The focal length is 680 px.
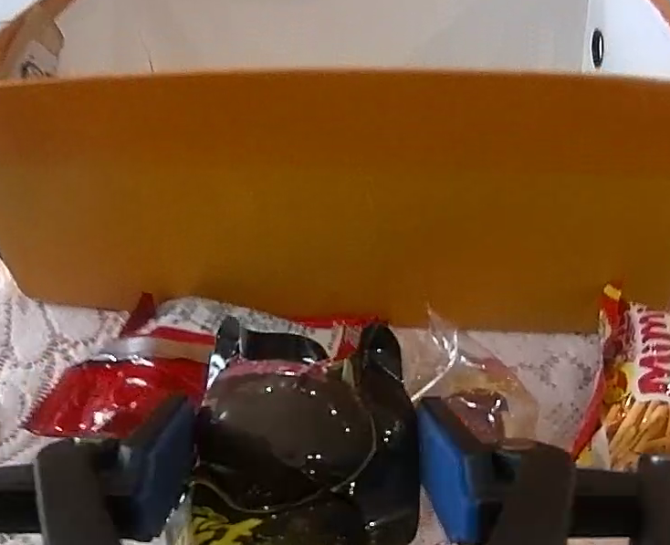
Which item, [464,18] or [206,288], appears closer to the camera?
[206,288]

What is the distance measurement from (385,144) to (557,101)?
0.191 ft

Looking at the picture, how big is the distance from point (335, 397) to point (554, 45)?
13.48 inches

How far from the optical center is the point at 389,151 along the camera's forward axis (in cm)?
22.4

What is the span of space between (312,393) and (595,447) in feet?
0.370

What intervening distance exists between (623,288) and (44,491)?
0.233 meters

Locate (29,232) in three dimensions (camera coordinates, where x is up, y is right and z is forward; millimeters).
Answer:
(17, -130, 273)

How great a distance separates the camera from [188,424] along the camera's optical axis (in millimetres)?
125

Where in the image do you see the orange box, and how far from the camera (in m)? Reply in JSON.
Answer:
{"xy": [336, 173], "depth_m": 0.233}

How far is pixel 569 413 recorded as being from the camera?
0.812 ft

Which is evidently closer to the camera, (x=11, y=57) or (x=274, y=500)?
(x=274, y=500)

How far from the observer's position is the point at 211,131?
0.744 ft

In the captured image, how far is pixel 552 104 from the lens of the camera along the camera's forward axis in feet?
0.671

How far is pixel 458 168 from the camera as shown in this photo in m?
0.226

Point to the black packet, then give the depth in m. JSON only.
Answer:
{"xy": [308, 438], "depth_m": 0.128}

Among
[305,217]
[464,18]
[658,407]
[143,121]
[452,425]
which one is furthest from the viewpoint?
[464,18]

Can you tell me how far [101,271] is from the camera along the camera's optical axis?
28.3 centimetres

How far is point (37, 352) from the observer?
28.3 cm

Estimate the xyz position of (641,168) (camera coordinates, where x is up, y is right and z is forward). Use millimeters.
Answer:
(35, 105, 216)
